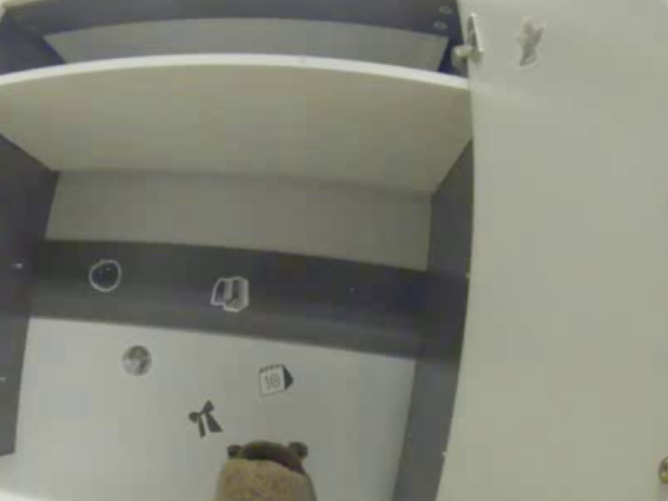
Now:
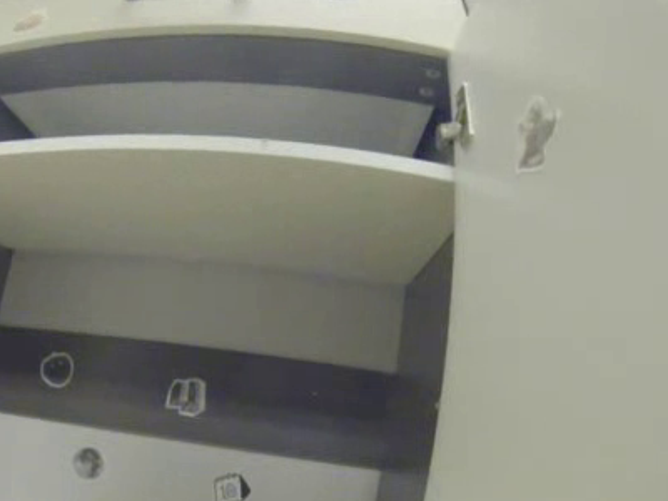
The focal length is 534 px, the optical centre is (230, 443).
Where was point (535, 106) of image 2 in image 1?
[526, 22]
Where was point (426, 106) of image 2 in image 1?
[442, 36]
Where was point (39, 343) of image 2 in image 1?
[87, 252]
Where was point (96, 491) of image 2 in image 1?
[144, 386]
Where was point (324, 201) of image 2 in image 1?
[355, 110]
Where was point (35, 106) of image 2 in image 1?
[79, 43]
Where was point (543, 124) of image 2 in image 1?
[534, 33]
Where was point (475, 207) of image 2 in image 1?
[488, 115]
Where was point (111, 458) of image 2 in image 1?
[158, 355]
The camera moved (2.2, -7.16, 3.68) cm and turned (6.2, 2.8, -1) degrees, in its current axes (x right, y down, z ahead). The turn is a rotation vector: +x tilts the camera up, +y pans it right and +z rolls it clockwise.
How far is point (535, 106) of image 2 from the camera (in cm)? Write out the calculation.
In image 1: (526, 22)
Lens distortion: too large to triangulate
Depth ~ 16.8 cm
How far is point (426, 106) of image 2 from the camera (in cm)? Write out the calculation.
In image 1: (442, 36)
Lens distortion: too large to triangulate
Depth ~ 38.8 cm
